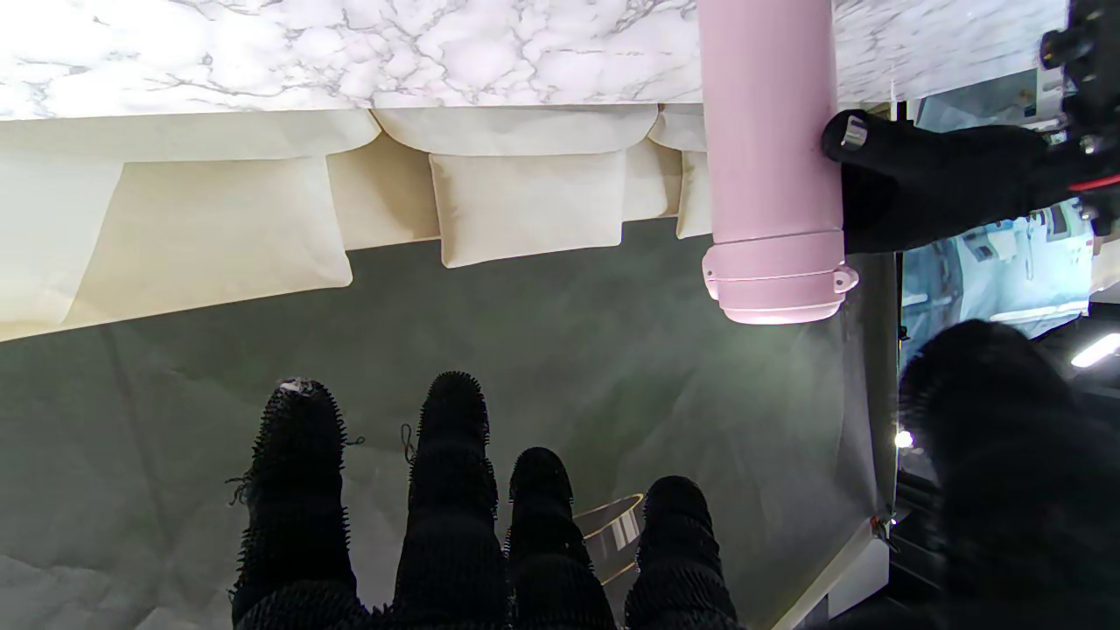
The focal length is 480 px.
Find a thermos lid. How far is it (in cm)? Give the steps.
Position in the image: (780, 278)
Edges: (776, 237), (786, 323)
Size in pixels = sqrt((786 - 776)**2 + (323 - 237)**2) = 87 px
Real size ~ 4.7 cm
Distance = focal length * real size / size in pixels = 480 * 4.7 / 87 = 25.9 cm
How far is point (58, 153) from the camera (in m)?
0.403
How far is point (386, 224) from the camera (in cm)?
59.5
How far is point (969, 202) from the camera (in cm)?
23.8
